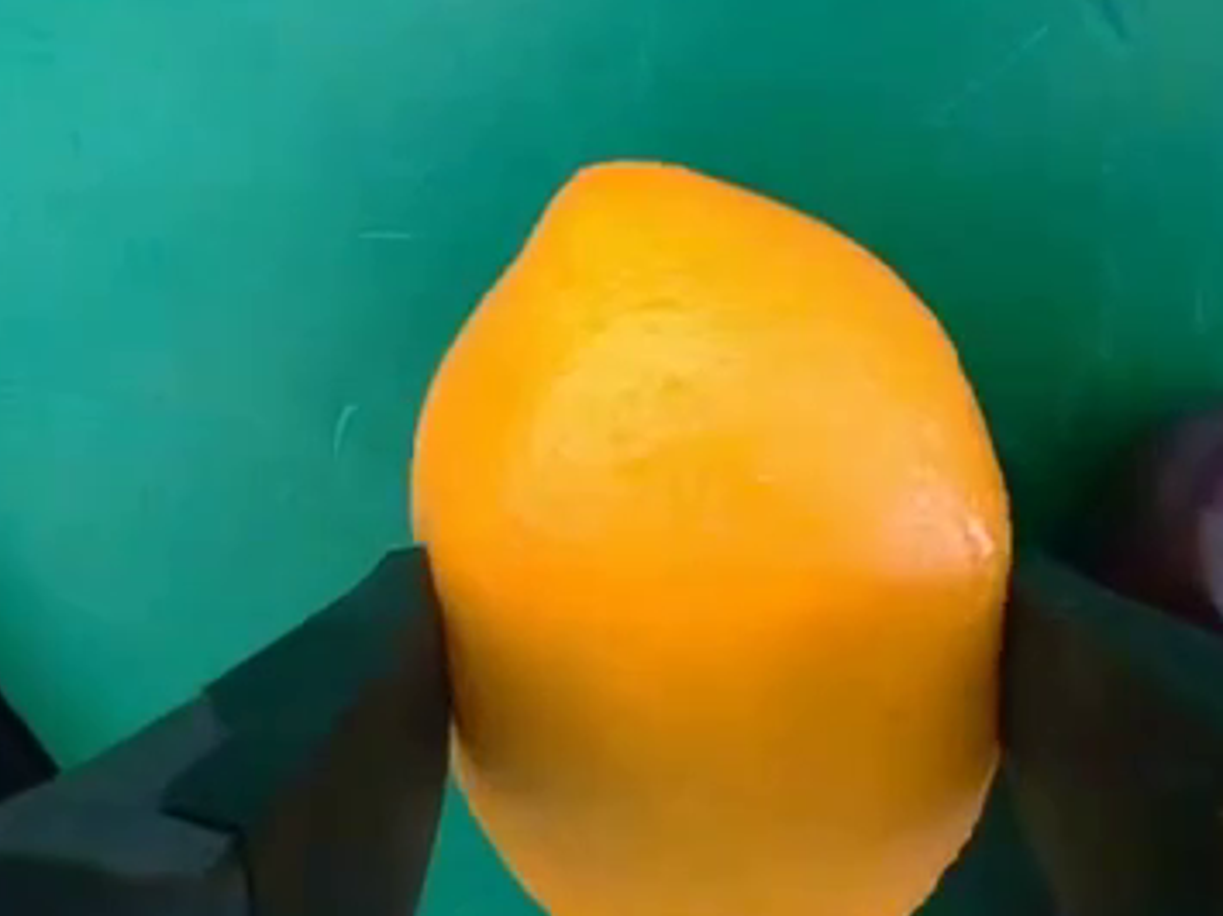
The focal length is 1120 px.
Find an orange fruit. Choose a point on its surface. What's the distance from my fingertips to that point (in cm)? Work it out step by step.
Where the fingertips would meet: at (719, 622), depth ≈ 11.0 cm
Orange fruit: at (711, 483), depth ≈ 8.7 cm
Ahead = object depth − fingertip depth = 8.7 − 11.0 = -2.3 cm
Right of the fingertips ≈ -0.3 cm
Down from the fingertips ≈ -1.5 cm
Distance = √(ahead² + right² + down²) = √((-2.3)² + (-0.3)² + (-1.5)²) = 2.8 cm
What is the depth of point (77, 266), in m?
0.141
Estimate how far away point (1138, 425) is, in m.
0.131
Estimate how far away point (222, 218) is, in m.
0.136
